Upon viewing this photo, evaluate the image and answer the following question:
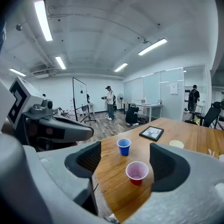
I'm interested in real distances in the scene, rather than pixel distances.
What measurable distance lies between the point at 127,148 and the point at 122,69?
17.748 ft

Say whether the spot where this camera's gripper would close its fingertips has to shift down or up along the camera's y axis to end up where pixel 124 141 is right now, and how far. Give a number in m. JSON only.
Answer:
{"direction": "down", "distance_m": 0.125}

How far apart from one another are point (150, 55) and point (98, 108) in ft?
15.936

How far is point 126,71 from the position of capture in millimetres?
4645

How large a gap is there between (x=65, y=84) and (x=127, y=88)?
14.597 feet

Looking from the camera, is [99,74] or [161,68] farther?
[99,74]

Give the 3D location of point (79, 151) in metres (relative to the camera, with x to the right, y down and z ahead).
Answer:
(-0.033, 0.038, 0.058)

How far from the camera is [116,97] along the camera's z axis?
17.660 ft

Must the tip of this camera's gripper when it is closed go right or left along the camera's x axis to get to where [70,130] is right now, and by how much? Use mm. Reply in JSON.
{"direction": "left", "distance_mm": 86}

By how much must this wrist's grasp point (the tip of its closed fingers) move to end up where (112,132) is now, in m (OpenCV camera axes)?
(-0.001, 0.615, 2.021)

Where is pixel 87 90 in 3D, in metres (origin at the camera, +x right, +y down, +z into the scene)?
(-1.761, -1.523, 4.583)

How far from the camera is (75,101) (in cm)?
178.3

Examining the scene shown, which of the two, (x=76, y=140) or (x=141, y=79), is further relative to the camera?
(x=141, y=79)

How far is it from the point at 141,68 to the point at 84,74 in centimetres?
363.7

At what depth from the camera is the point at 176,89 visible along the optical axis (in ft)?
6.184

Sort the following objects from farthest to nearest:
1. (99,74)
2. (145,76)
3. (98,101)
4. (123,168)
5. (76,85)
1. (98,101)
2. (99,74)
3. (145,76)
4. (76,85)
5. (123,168)

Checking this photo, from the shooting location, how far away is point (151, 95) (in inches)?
121.42

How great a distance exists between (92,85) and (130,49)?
3.342m

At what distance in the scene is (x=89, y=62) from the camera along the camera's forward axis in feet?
12.643

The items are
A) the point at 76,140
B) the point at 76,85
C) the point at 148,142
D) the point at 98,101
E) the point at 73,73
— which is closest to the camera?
the point at 76,140

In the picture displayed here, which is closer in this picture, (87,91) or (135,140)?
(135,140)

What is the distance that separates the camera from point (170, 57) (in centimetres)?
166.7

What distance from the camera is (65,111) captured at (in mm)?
4089

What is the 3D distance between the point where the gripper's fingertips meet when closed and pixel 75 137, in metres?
0.082

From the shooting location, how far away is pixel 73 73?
3.883 m

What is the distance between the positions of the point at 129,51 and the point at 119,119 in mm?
3635

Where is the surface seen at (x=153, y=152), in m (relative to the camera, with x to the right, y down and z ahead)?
(0.050, 0.053, 0.066)
